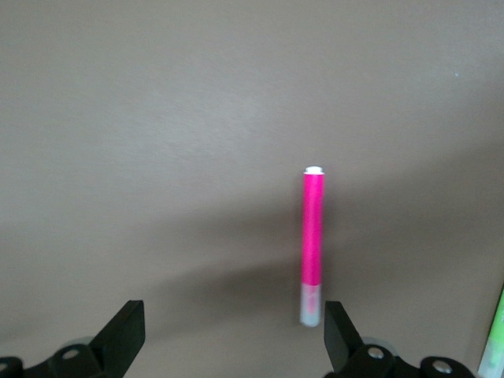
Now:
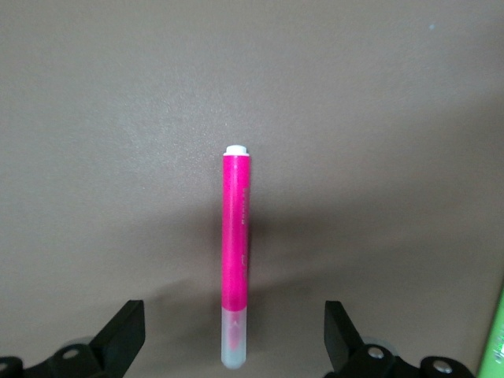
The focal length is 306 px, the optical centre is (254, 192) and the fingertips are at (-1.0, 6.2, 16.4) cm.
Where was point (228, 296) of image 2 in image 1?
[308, 276]
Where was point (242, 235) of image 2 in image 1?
[318, 232]
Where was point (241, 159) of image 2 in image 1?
[318, 177]
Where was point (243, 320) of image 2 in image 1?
[319, 292]
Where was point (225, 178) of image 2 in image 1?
[305, 190]
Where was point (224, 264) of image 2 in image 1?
[304, 253]
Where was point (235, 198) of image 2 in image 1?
[314, 205]
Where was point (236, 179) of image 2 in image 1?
[314, 191]
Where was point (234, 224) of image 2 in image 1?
[312, 224]
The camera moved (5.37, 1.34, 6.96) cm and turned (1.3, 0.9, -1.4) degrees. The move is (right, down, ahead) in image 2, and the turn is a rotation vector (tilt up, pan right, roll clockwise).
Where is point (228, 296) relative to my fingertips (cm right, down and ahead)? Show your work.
Same point in image 1: (308, 276)
Lens distortion: small
Without the rotation = (308, 276) rotated by (-1.3, -0.9, 1.4) degrees = (301, 285)
Parallax in x = 301 - 228 = 73 px
Pixels from centre = 301 - 254 = 47 px
Depth = (focal length · move right - pixels from centre · move ahead) / parallax = (306 · 5.37 - 47 · 6.96) / 73 = (1643.22 - 327.12) / 73 = 1316.1 / 73 = 18.0 cm
Right of the camera = (x - centre x) · depth / focal length = (228 - 254) · 18.0 / 306 = -1.5 cm
Down from the camera = (y - centre y) · depth / focal length = (296 - 192) · 18.0 / 306 = 6.1 cm
From the fingertips = (right, down, depth) - fingertips = (-1.5, 6.1, 18.0) - (-1.0, 6.2, 16.4) = (-0.5, -0.1, 1.6) cm
Would the fingertips close on that exact spot? maybe
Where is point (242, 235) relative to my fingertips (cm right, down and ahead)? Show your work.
Same point in image 1: (318, 232)
Lens distortion: small
Without the rotation = (318, 232) rotated by (-1.3, -0.9, 1.4) degrees = (312, 240)
Parallax in x = 312 - 242 = 70 px
Pixels from centre = 312 - 254 = 58 px
Depth = (focal length · move right - pixels from centre · move ahead) / parallax = (306 · 5.37 - 58 · 6.96) / 70 = (1643.22 - 403.68) / 70 = 1239.54 / 70 = 17.7 cm
Right of the camera = (x - centre x) · depth / focal length = (242 - 254) · 17.7 / 306 = -0.7 cm
Down from the camera = (y - centre y) · depth / focal length = (235 - 192) · 17.7 / 306 = 2.5 cm
From the fingertips = (right, down, depth) - fingertips = (-0.7, 2.5, 17.7) - (-1.0, 6.2, 16.4) = (0.3, -3.7, 1.3) cm
Would the fingertips close on that exact spot? no
